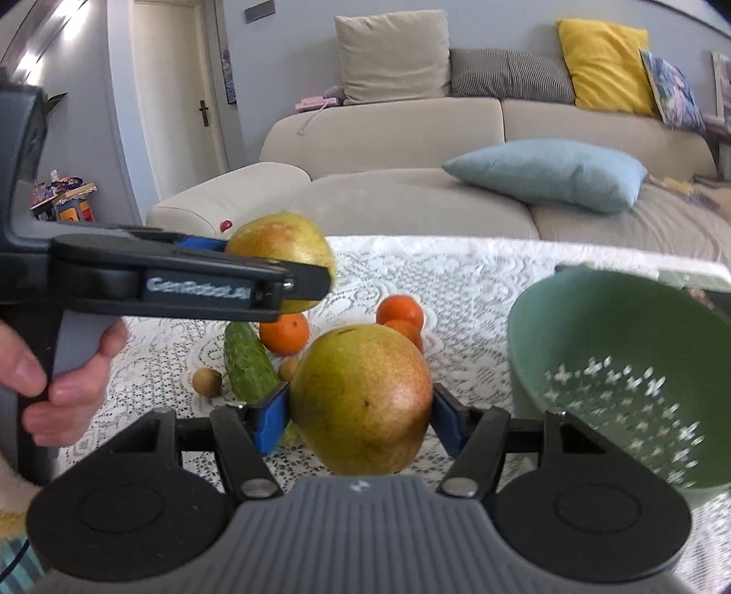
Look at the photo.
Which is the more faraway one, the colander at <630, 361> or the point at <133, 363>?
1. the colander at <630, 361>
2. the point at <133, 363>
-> 2. the point at <133, 363>
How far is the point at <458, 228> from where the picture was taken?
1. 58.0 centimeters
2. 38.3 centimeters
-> 1. 58.0 centimeters
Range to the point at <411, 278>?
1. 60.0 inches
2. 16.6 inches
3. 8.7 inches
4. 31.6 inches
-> 2. 16.6 inches
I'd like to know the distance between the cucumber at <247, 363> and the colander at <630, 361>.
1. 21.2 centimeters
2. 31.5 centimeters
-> 2. 31.5 centimeters
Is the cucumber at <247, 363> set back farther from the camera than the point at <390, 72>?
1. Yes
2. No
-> 2. No
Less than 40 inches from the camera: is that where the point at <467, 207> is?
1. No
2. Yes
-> 2. Yes
